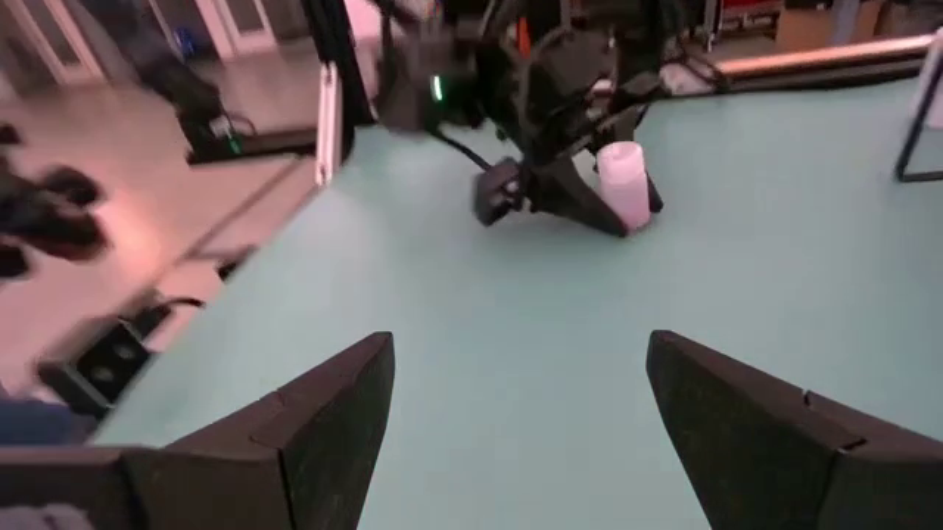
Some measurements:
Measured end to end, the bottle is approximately 6.6 cm.
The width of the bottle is 3.6 cm.
